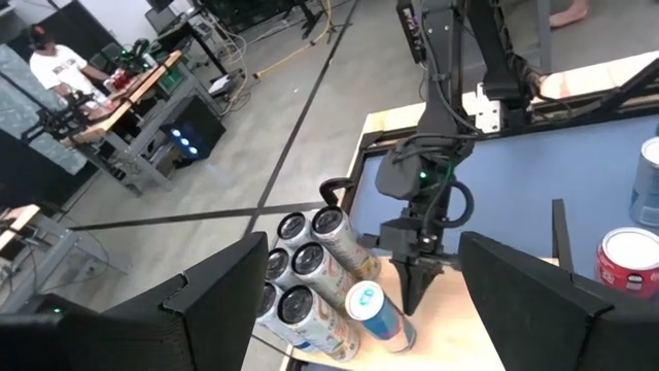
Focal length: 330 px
Operator: The red can at (628, 250): still ahead of the fingertips after they advance 100 millimetres in the direction they face? Return a boolean.
Robot: True
Operator: In gripper terms, how much left/right and up/down until the tool tip points at the red can at (628, 250)? Answer in a sentence.
Robot: That's 321 millimetres right and 136 millimetres down.
